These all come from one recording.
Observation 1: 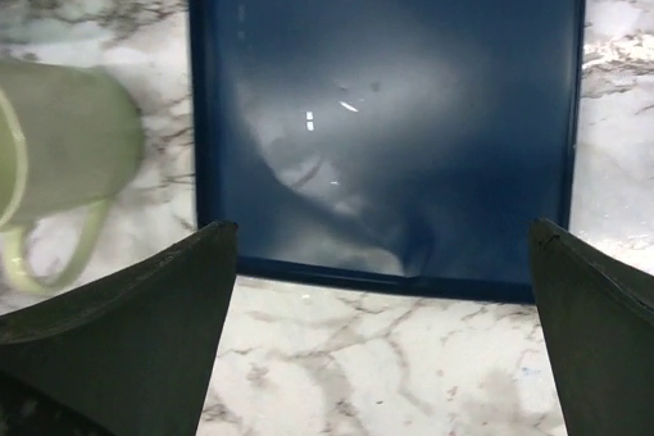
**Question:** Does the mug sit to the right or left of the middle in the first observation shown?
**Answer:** Left

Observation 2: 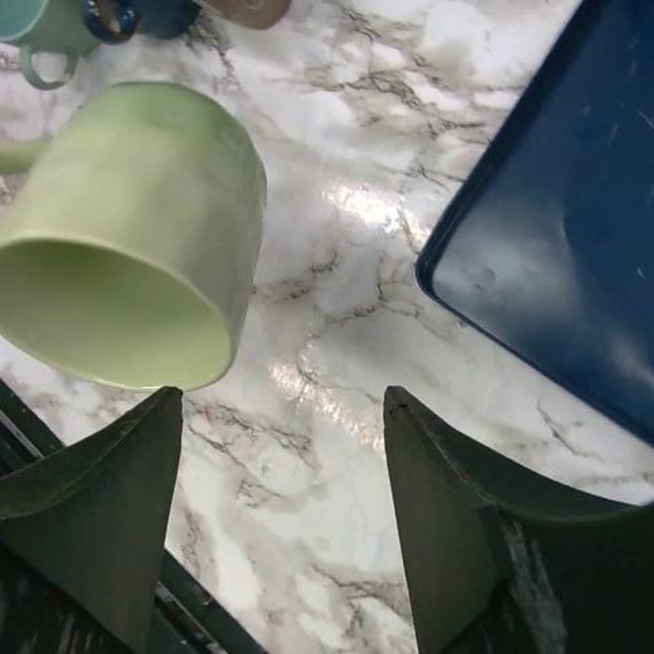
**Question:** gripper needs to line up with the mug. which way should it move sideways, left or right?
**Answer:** Left

